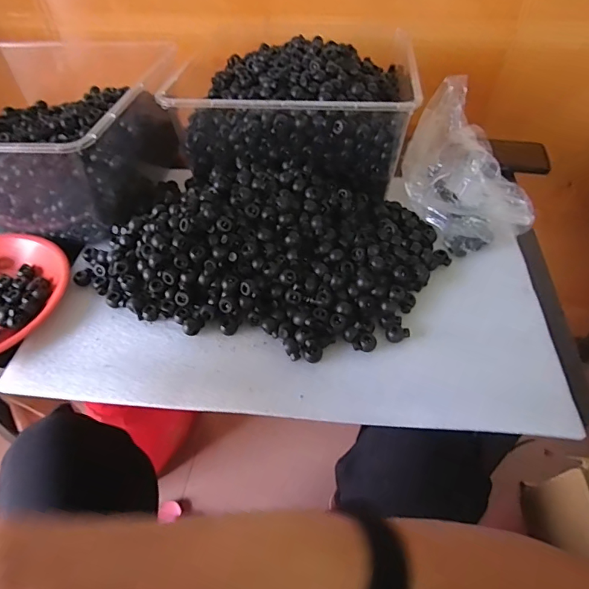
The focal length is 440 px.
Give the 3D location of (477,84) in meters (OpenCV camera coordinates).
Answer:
(0.367, -0.422, 0.890)

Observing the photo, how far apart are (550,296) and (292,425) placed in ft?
2.517

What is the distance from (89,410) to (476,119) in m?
0.991

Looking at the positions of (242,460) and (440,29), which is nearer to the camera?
(440,29)

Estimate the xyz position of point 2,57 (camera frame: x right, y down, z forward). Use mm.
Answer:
(-427, -346, 648)

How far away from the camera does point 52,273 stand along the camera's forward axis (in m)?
0.512

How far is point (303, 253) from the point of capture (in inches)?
18.72

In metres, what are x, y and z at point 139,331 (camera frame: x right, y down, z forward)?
(-0.157, 0.038, 0.451)

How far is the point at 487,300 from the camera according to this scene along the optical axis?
0.471 m

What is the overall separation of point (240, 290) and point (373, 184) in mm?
230

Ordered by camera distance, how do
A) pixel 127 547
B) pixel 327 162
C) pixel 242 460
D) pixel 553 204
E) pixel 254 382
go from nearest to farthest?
pixel 127 547
pixel 254 382
pixel 327 162
pixel 553 204
pixel 242 460

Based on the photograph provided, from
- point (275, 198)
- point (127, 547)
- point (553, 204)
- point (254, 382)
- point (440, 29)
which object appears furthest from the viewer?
point (553, 204)

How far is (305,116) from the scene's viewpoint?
0.502 metres

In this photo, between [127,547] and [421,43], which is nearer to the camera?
[127,547]

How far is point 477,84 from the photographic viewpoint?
0.890m

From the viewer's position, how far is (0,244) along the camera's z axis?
0.538 m

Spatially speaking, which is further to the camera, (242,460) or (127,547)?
(242,460)

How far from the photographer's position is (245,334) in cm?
44.7

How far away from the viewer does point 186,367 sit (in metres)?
0.421

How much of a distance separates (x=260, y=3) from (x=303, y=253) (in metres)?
0.628

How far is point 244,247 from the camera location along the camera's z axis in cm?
45.7

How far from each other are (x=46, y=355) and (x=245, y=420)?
2.503ft

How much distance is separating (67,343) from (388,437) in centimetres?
38.9
